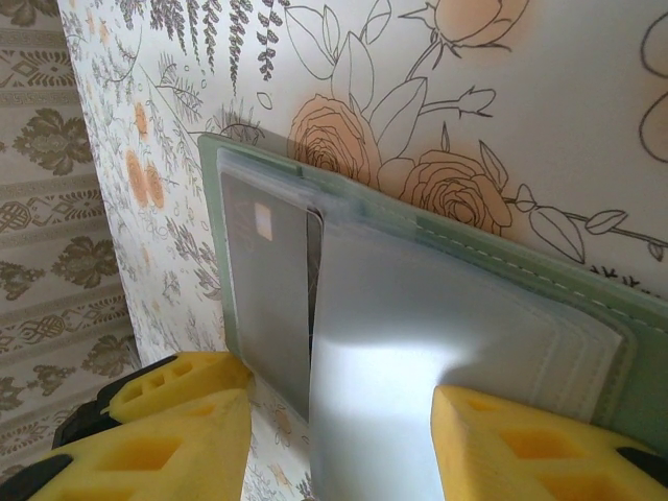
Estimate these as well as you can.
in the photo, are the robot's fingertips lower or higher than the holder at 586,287 lower
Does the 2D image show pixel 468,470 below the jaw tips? yes
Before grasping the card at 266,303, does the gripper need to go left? yes
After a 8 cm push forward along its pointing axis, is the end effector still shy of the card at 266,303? no
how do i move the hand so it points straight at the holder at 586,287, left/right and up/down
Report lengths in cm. right by 4.1 cm, then up by 3.7 cm
